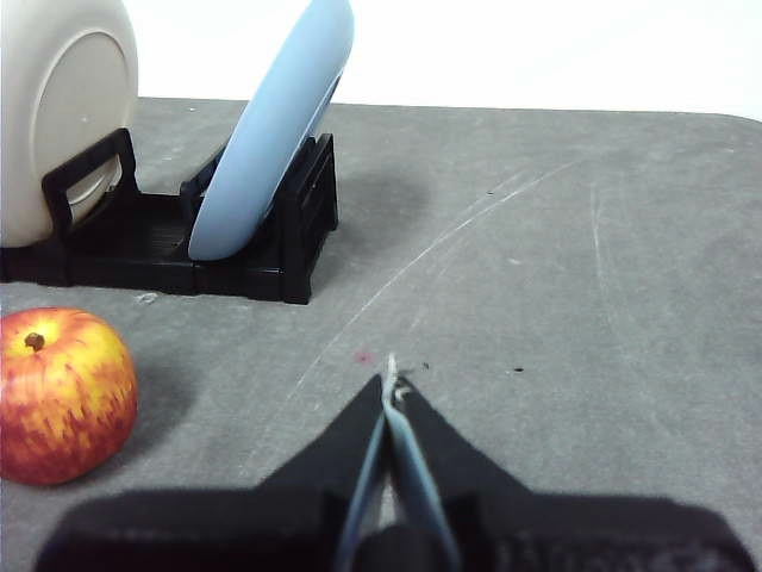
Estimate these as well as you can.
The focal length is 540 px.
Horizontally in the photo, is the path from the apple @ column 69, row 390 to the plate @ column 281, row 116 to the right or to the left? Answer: right
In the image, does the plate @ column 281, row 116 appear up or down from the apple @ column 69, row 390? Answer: up
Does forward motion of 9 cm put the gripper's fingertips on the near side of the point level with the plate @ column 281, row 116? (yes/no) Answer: yes
